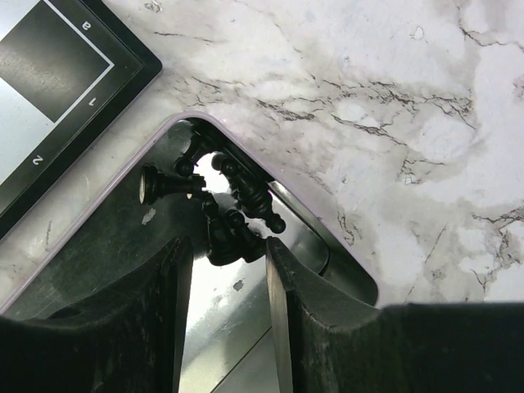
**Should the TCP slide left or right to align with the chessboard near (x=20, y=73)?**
The chessboard near (x=20, y=73)? left.

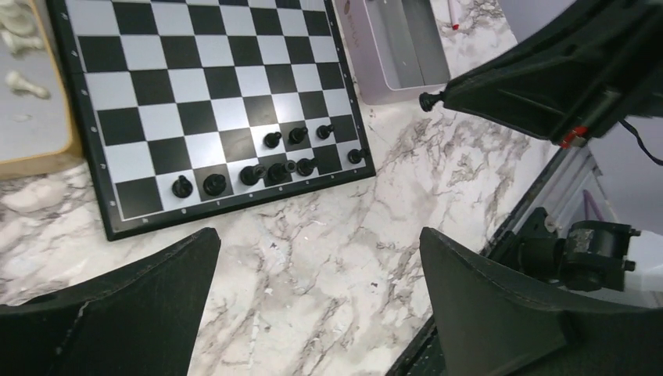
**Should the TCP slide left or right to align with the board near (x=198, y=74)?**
The board near (x=198, y=74)? left.

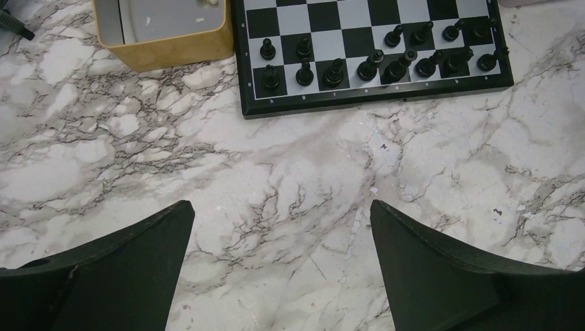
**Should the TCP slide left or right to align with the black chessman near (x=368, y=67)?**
The black chessman near (x=368, y=67)? right.

